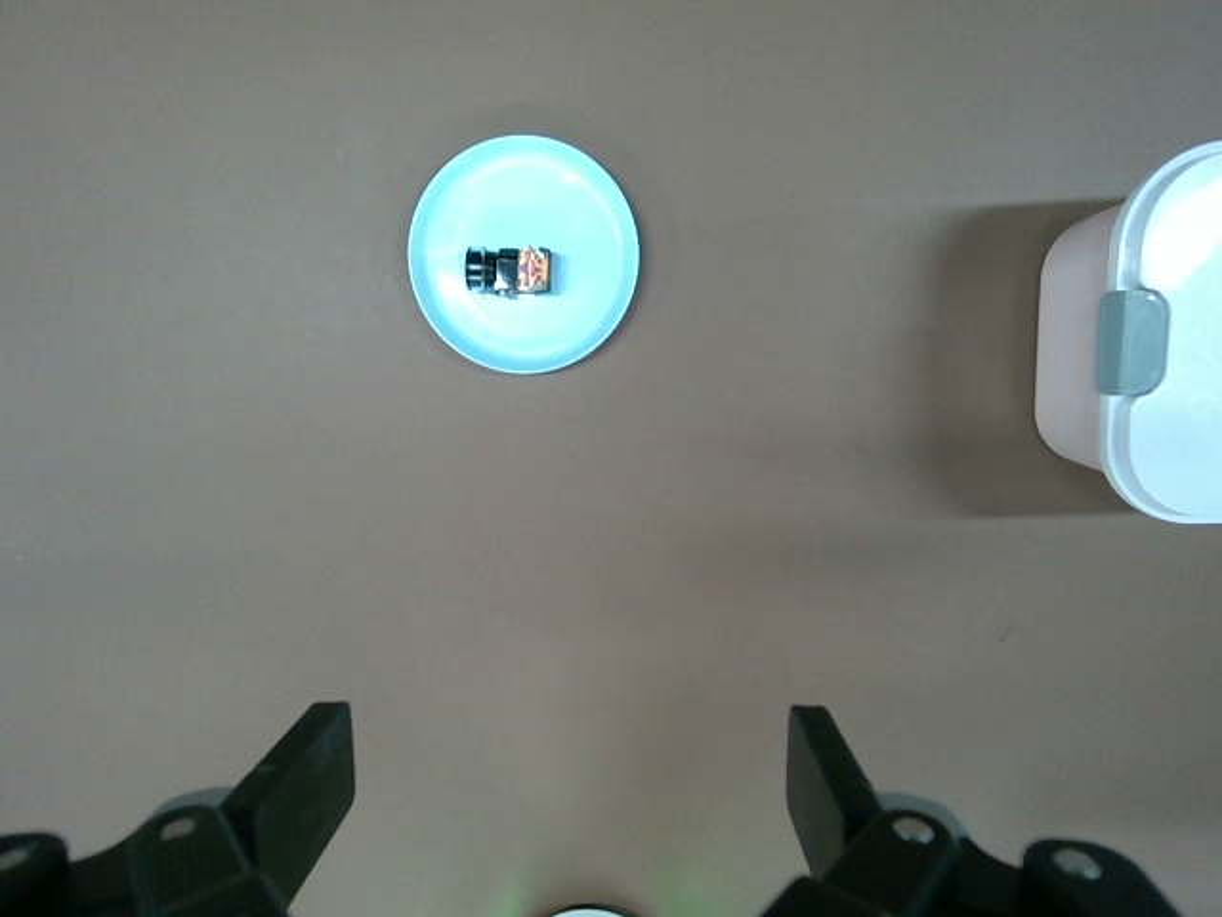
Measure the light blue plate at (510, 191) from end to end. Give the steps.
True size ≈ 18.6 cm
Edges: (523, 136), (523, 373)
Size in the image = 373 − 136 = 237 px
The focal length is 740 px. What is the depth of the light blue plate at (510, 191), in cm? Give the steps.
Distance = focal length × true size ÷ size in the image = 740 × 18.6 ÷ 237 = 58.1 cm
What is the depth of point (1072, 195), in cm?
59.3
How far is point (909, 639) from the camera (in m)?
0.655
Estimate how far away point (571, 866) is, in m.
0.696
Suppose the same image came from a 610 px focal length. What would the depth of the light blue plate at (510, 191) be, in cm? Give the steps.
Distance = focal length × true size ÷ size in the image = 610 × 18.6 ÷ 237 = 47.9 cm
